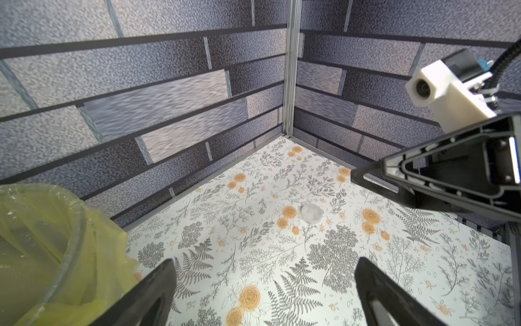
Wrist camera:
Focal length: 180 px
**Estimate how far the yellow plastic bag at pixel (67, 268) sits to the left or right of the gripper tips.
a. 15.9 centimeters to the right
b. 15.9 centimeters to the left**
b.

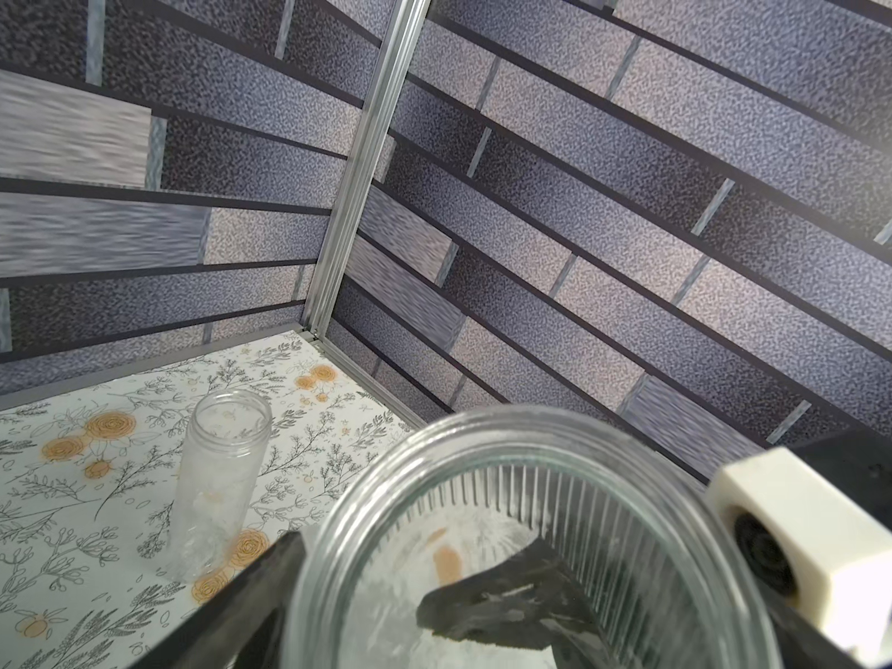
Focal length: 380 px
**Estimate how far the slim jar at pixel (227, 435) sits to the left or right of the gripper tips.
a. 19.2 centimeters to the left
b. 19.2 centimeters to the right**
a.

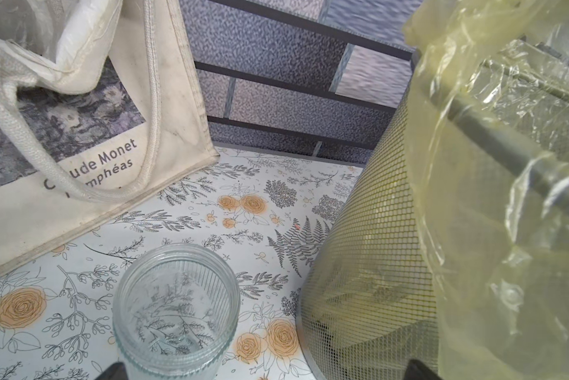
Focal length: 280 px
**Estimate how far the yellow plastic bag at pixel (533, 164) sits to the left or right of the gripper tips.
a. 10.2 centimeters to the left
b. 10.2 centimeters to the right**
b.

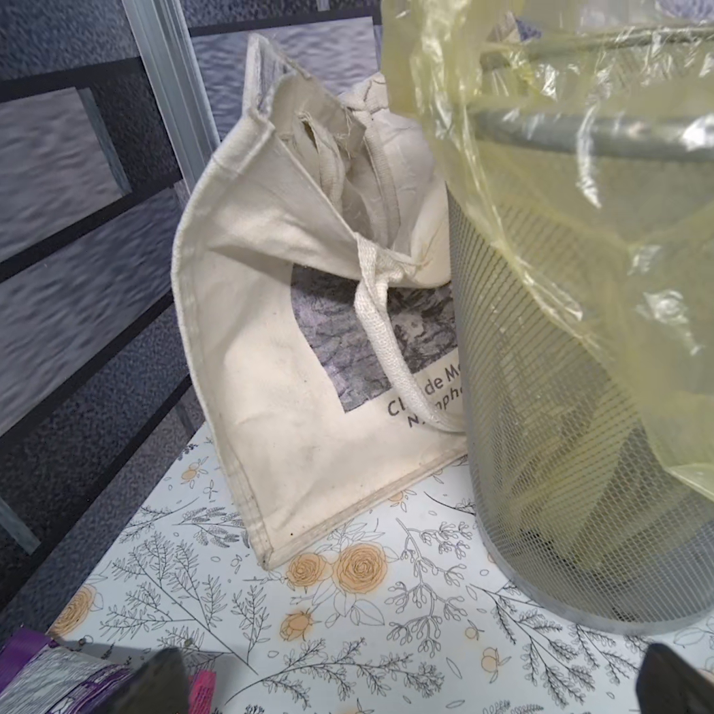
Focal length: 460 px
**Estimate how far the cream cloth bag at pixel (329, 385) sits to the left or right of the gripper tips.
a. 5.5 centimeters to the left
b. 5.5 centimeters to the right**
a.

